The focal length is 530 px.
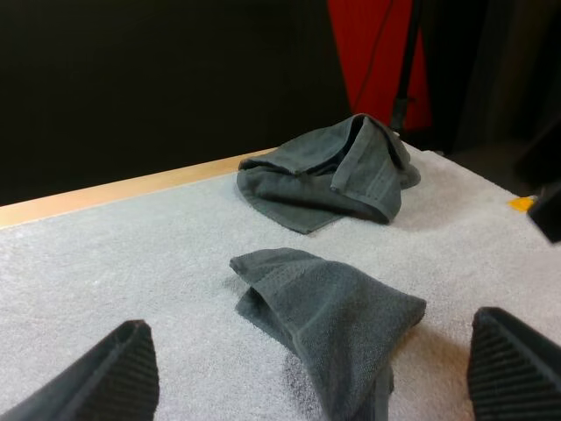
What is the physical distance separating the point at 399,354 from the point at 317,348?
0.095 m

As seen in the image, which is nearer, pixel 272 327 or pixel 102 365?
pixel 102 365

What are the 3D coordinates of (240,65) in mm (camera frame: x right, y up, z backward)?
(-90, 271, -939)

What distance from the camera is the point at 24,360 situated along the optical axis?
482mm

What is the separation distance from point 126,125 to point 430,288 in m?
0.554

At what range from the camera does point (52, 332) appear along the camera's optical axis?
511mm

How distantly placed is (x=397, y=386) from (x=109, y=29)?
0.647 metres

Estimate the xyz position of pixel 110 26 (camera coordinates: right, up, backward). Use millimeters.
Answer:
(-269, 285, -794)

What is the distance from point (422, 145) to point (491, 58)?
9.72 inches

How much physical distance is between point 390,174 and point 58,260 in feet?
1.374

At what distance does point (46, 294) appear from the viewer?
0.557m

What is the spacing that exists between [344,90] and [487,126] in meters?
0.378

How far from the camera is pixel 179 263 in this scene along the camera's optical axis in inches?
24.02

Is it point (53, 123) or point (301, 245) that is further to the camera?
point (53, 123)

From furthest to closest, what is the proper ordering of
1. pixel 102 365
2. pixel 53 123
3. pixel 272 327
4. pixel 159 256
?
pixel 53 123, pixel 159 256, pixel 272 327, pixel 102 365

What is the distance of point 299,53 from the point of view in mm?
1003

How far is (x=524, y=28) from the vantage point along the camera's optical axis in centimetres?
112.4

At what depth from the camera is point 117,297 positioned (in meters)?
0.558

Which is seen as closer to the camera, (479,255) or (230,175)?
(479,255)

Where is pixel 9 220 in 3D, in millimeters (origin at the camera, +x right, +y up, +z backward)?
(-355, -1, -676)

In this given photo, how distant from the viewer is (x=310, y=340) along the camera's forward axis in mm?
459

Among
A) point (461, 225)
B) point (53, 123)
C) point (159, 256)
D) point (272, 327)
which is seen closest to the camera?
point (272, 327)

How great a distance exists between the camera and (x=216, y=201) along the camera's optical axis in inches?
28.88
